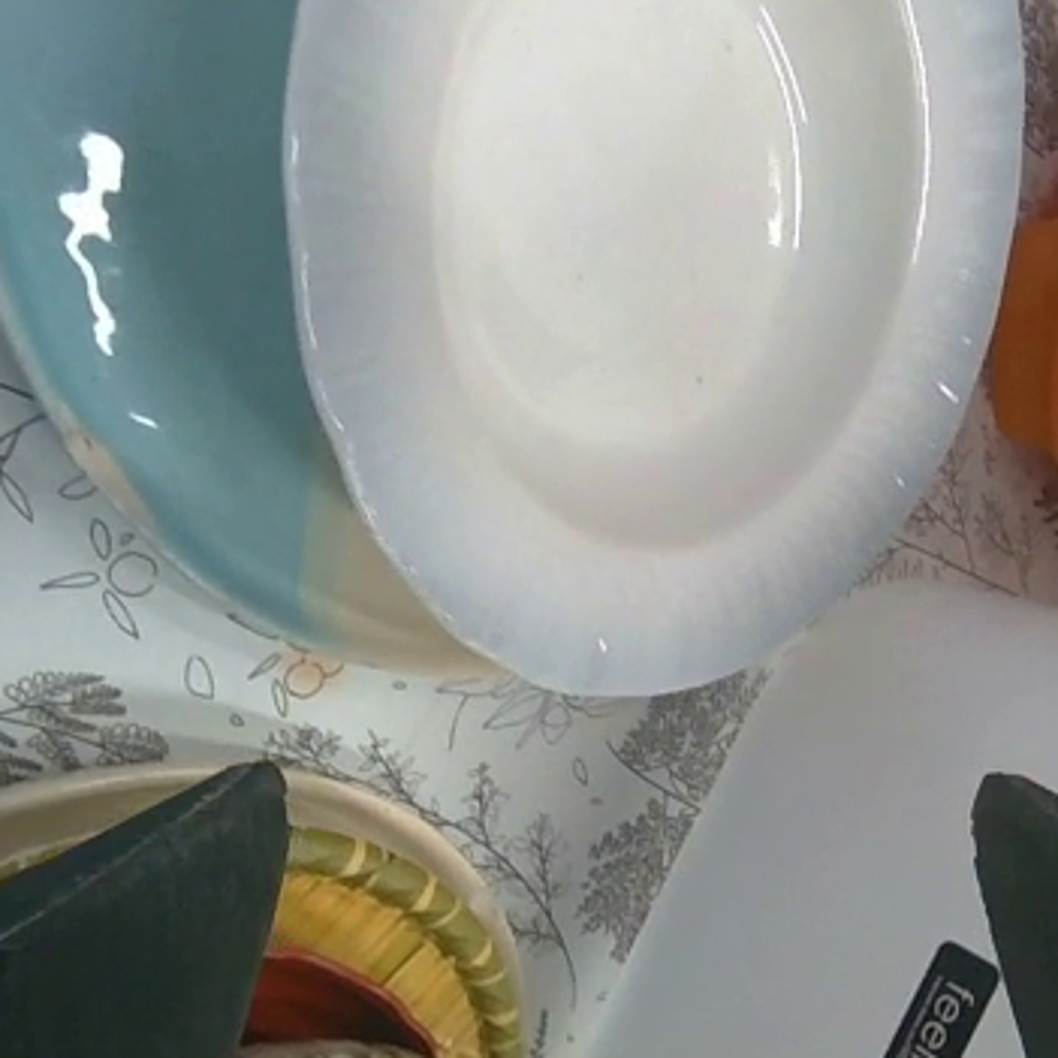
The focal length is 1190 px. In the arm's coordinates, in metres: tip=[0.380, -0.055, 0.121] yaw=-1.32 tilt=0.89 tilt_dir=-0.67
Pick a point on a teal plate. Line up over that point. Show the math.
Teal plate: pixel (113, 55)
Going straight down, the gripper lands at: (261, 613)
Gap right in the image ≈ -0.013 m
Gap up in the image ≈ 0.089 m
Image right, in the arm's axes = (cos(yaw), sin(yaw)) = (cos(-1.32), sin(-1.32)) = (0.248, -0.969)
Image up, in the arm's axes = (-sin(yaw), cos(yaw)) = (0.969, 0.248)
Move = gap right * image right + gap up * image up = -0.013 * (0.248, -0.969) + 0.089 * (0.969, 0.248) = (0.083, 0.035) m
New position = tip + move = (0.380, -0.055) + (0.083, 0.035) = (0.463, -0.020) m
Length of the move = sqrt(0.083^2 + 0.035^2) = 0.090 m
Lined up before the move (within 0.02 m)? 0.090 >= 0.02, so no
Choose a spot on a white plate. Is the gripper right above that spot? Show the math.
White plate: pixel (649, 194)
Going straight down, the gripper lands at: (261, 613)
Gap right in the image ≈ 0.090 m
Gap up in the image ≈ 0.070 m
Image right, in the arm's axes = (cos(yaw), sin(yaw)) = (cos(-1.32), sin(-1.32)) = (0.248, -0.969)
Image up, in the arm's axes = (-sin(yaw), cos(yaw)) = (0.969, 0.248)
Move = gap right * image right + gap up * image up = 0.090 * (0.248, -0.969) + 0.070 * (0.969, 0.248) = (0.090, -0.070) m
New position = tip + move = (0.380, -0.055) + (0.090, -0.070) = (0.470, -0.125) m
Length of the move = sqrt(0.090^2 + (-0.070)^2) = 0.114 m
Lined up (within 0.02 m)? 0.114 >= 0.02, so no
